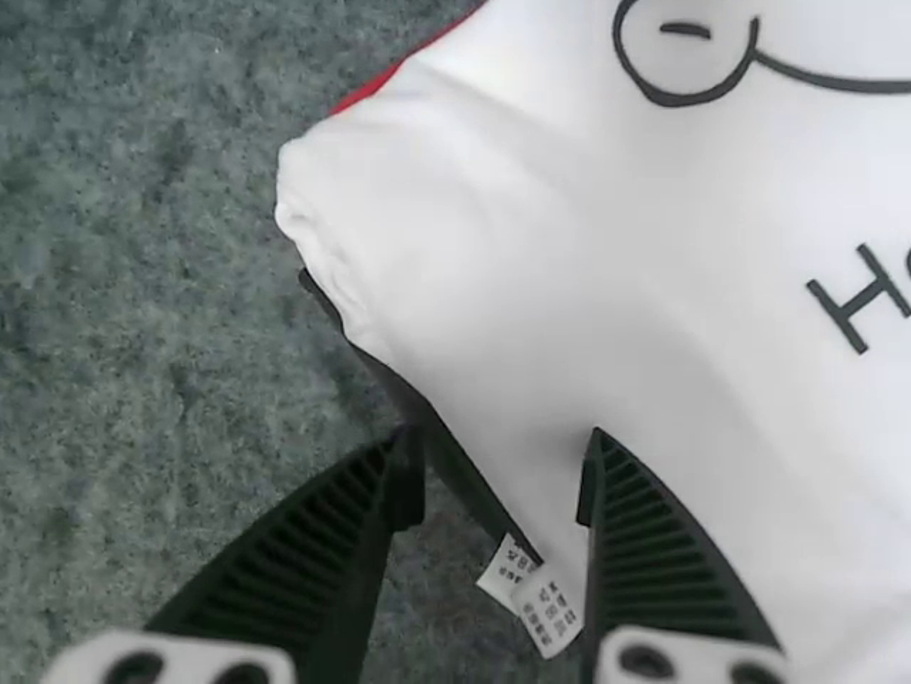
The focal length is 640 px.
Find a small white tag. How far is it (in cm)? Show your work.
Location: (510, 566)
Endpoints: (496, 599), (525, 553)
Size in the image = sqrt((525 - 496)^2 + (599 - 553)^2) = 54 px
Real size ≈ 1.3 cm
Depth = focal length * real size / size in the image = 640 * 1.3 / 54 = 15.4 cm
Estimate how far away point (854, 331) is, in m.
0.138
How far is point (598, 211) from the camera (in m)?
0.139
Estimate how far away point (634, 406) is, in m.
0.136
